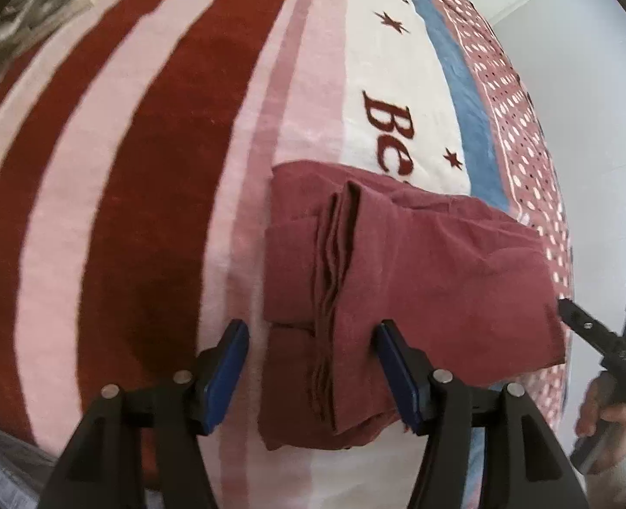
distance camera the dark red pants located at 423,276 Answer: 13.1 cm
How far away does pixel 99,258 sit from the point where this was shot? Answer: 11.3 cm
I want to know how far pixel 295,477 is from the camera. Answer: 12.9 cm
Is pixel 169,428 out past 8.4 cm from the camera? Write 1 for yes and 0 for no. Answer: 0
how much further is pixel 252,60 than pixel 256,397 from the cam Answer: 3.3 cm
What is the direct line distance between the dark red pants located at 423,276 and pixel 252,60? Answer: 19.9 cm
